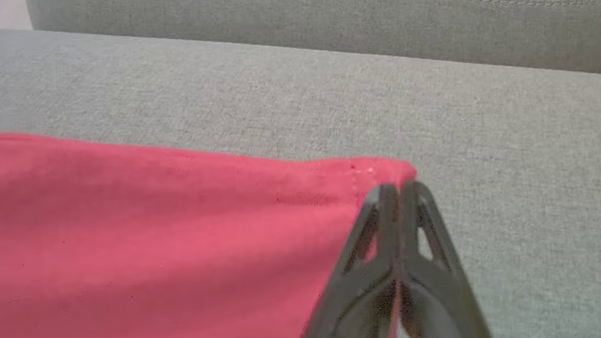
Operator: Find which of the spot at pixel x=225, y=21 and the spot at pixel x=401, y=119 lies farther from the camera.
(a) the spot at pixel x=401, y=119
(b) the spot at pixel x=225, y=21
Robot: b
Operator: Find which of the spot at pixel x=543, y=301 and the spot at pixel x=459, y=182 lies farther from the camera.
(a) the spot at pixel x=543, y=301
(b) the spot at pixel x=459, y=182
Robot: b
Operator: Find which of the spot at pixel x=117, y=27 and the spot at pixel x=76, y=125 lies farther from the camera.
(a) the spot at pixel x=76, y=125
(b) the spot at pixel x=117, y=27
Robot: b
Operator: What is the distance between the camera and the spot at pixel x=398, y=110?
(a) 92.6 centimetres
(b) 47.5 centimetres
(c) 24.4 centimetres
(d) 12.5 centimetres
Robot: c
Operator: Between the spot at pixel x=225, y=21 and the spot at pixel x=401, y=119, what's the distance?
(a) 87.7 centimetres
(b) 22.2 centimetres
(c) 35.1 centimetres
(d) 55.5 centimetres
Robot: b
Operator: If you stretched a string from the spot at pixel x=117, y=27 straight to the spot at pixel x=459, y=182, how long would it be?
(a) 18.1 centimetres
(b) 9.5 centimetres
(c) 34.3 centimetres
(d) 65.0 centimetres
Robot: c
